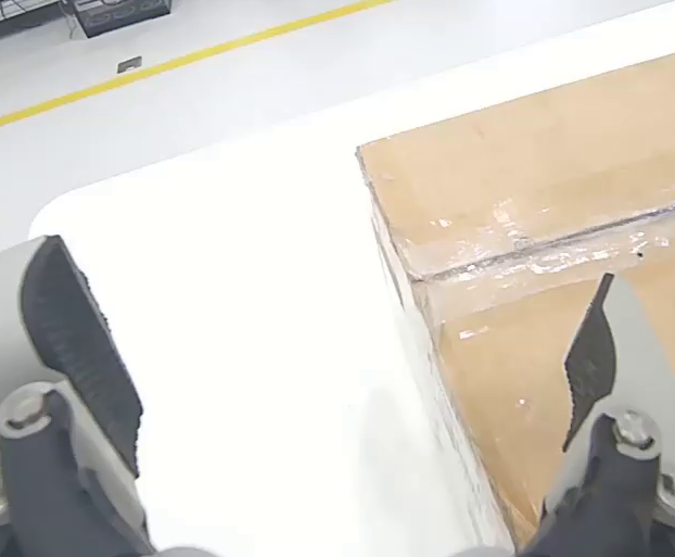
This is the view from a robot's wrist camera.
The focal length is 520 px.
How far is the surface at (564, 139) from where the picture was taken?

About 273 millimeters

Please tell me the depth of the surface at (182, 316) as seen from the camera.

About 443 millimeters

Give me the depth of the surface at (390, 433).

About 342 millimeters

